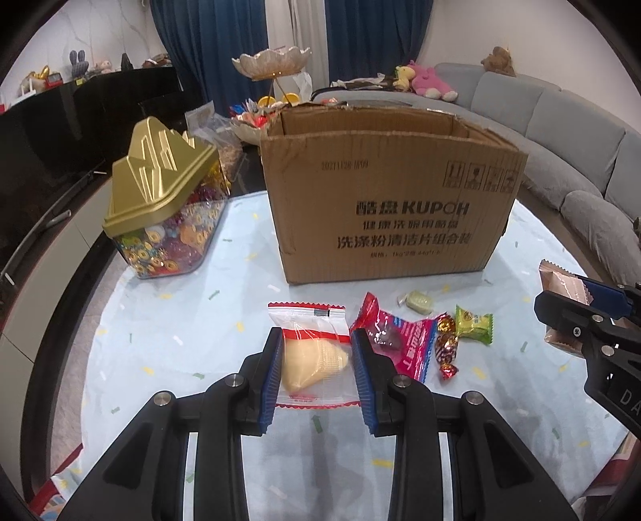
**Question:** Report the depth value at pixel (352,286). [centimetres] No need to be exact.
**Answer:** The camera is separated from pixel (352,286) by 25 centimetres.

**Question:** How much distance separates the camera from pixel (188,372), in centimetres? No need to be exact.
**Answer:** The range from the camera to pixel (188,372) is 19 centimetres.

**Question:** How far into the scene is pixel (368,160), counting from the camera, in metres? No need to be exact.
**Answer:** From the viewpoint of this photo, pixel (368,160) is 0.16 metres away.

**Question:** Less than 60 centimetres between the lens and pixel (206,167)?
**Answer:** Yes

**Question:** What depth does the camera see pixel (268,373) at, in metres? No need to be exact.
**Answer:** The distance between the lens and pixel (268,373) is 0.08 metres.

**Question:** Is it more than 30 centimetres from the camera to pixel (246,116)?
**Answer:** Yes

